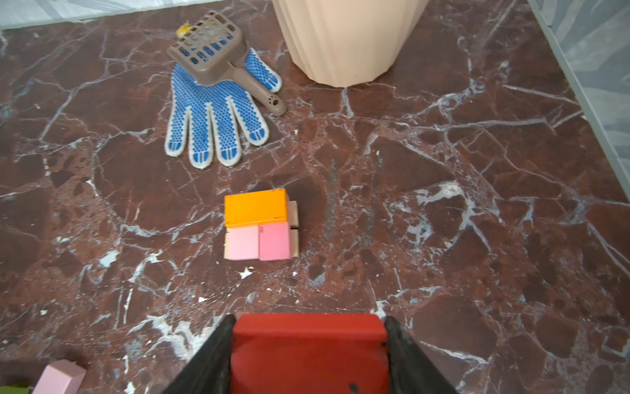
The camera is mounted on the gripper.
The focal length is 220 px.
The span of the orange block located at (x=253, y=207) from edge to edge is 2.9 cm.
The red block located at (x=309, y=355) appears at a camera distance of 8.1 cm.
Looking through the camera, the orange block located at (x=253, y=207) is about 20.7 cm away.
